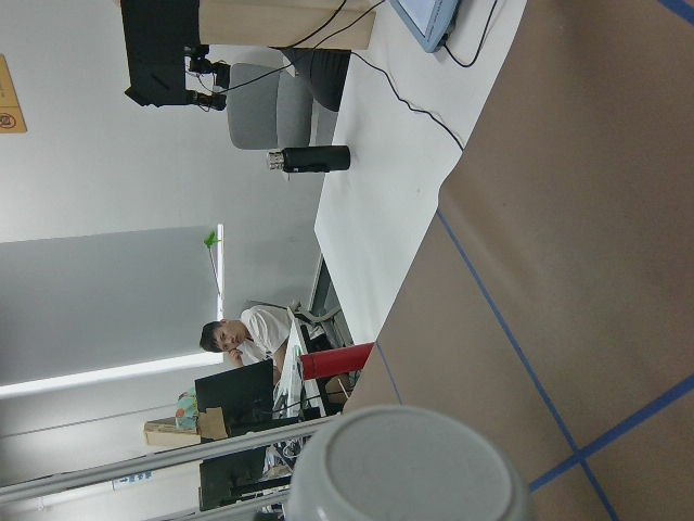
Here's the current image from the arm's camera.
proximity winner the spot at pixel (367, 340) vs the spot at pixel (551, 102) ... the spot at pixel (551, 102)
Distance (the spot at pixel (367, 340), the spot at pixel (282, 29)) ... 826 mm
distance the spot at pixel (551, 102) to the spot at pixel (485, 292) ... 268 mm
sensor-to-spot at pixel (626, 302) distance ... 487 mm
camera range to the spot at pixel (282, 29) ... 1126 mm
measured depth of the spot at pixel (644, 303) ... 468 mm
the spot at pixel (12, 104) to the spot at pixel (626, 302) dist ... 2736 mm
